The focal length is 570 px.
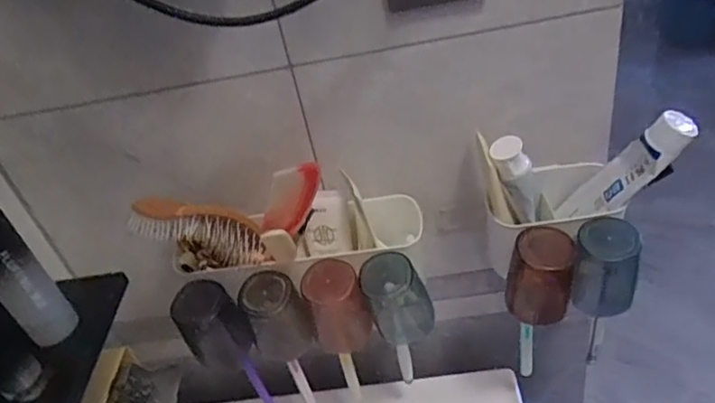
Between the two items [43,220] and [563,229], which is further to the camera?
[43,220]

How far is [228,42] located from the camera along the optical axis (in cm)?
50.9

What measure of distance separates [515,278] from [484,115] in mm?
165

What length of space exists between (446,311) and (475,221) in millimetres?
150

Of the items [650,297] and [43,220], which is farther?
[650,297]

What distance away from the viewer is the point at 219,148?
590 mm

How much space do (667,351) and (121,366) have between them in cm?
142.7

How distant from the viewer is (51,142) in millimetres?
574

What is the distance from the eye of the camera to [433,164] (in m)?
0.607

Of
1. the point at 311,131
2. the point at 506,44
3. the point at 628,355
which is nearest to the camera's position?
the point at 506,44

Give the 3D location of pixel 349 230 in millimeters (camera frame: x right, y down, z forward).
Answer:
(-8, 31, 599)

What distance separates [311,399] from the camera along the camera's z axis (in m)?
0.675

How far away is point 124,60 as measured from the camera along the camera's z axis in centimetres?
52.1

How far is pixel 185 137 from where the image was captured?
0.580 m

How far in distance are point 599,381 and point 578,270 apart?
1.169m

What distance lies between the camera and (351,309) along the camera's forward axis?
55.9 cm

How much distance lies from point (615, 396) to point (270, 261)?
1.272 meters

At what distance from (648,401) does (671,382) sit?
0.289 feet

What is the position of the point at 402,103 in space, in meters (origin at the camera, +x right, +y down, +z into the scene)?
(0.045, -0.098, 0.572)

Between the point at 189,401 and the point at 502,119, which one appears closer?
the point at 502,119

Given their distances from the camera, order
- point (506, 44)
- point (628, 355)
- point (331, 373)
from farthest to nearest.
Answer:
1. point (628, 355)
2. point (331, 373)
3. point (506, 44)

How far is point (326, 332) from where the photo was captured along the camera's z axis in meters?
0.574

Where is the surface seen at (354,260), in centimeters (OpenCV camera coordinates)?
(-0.3, 5.8, 55.6)
